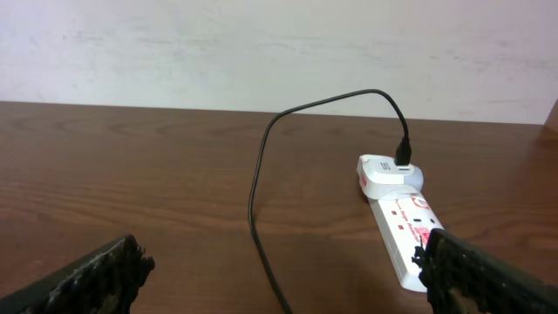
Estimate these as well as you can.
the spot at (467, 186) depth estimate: 408 mm.
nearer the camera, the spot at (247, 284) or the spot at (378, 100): The spot at (247, 284).
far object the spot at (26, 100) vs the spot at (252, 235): The spot at (26, 100).
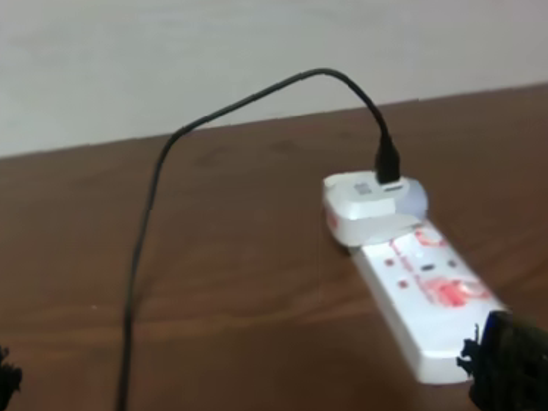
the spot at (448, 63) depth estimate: 646 mm.
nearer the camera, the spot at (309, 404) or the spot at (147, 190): The spot at (309, 404).
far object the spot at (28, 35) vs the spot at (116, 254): The spot at (28, 35).
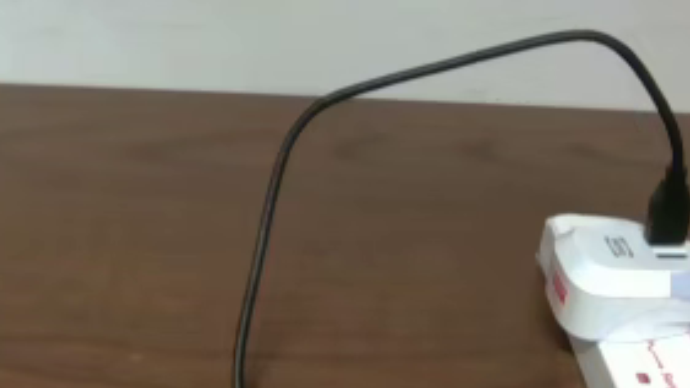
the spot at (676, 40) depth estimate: 614 mm.
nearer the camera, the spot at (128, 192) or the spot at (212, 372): The spot at (212, 372).
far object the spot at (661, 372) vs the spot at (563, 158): The spot at (563, 158).
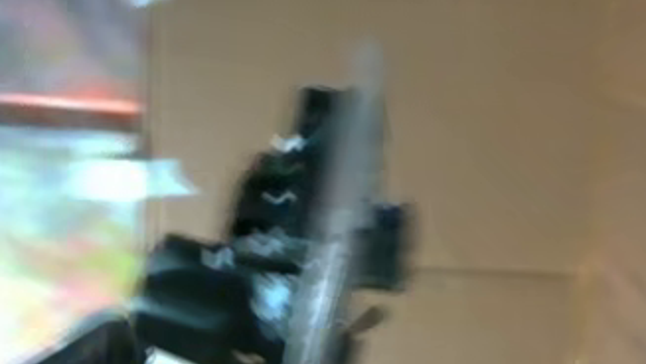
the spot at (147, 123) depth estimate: 878 mm.
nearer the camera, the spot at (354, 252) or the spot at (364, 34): The spot at (354, 252).
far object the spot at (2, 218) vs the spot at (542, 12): The spot at (2, 218).
